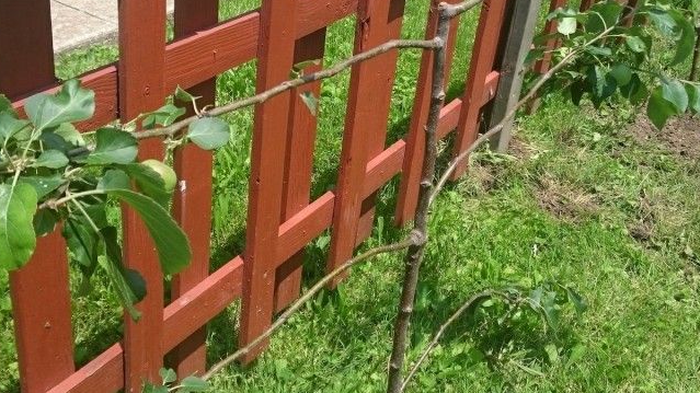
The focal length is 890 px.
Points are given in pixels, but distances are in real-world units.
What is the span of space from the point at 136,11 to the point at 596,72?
123 cm

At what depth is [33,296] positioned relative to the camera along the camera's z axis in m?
1.58

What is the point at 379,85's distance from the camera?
238cm

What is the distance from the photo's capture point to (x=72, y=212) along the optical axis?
2.79 feet

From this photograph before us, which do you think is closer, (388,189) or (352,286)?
(352,286)

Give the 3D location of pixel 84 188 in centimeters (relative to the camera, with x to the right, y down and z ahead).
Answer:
(-25, -1, 84)

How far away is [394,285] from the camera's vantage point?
2.54 metres

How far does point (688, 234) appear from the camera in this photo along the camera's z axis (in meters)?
2.99

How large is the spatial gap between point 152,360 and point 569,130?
2.07 meters

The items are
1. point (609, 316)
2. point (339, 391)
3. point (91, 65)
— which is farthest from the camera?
point (91, 65)

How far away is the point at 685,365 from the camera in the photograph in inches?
97.3

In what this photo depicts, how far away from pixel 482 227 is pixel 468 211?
0.12 metres

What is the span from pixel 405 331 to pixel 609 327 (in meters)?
1.09

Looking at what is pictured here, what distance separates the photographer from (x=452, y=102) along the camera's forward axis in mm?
3014

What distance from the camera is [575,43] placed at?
2303 millimetres

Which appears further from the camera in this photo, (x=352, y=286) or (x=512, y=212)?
(x=512, y=212)

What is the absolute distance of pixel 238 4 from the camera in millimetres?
4098

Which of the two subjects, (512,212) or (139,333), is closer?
(139,333)

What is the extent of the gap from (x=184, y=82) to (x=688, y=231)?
6.56ft

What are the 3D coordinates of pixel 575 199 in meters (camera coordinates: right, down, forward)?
(0.78, 0.01, 3.10)

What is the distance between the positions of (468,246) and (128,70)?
1517 millimetres

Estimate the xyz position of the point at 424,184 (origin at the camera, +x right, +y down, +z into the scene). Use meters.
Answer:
(0.12, -0.02, 1.47)

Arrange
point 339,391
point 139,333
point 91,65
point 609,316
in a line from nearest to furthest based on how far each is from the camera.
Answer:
1. point 139,333
2. point 339,391
3. point 609,316
4. point 91,65
